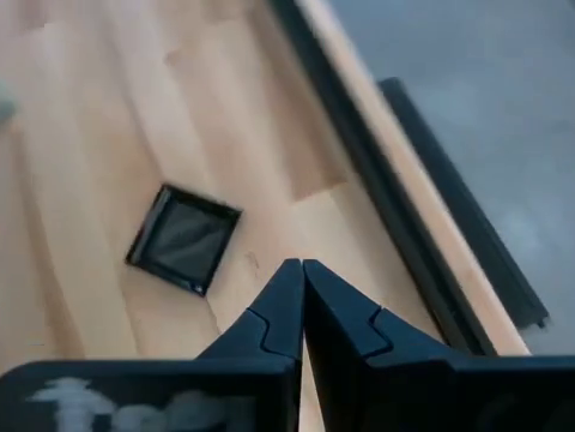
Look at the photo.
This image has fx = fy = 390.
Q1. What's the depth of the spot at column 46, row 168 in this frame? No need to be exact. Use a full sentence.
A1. The z-distance from the camera to the spot at column 46, row 168 is 299 mm.

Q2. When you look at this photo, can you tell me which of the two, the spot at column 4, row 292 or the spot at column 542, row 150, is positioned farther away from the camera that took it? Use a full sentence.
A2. In this photo, of the spot at column 4, row 292 and the spot at column 542, row 150, the more distant one is the spot at column 542, row 150.

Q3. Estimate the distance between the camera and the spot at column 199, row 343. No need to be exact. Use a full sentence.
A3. From where the picture was taken, the spot at column 199, row 343 is about 253 mm away.

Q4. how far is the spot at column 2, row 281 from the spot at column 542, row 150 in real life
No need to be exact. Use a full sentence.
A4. As the crow flies, the spot at column 542, row 150 to the spot at column 2, row 281 is 1240 mm.

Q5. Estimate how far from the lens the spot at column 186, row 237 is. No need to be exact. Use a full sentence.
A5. The camera depth at the spot at column 186, row 237 is 269 mm.

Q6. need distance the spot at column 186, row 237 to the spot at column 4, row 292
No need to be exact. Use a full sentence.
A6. From the spot at column 186, row 237 to the spot at column 4, row 292 it is 141 mm.

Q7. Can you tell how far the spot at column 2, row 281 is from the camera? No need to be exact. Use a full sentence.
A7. The spot at column 2, row 281 is at a depth of 275 mm.

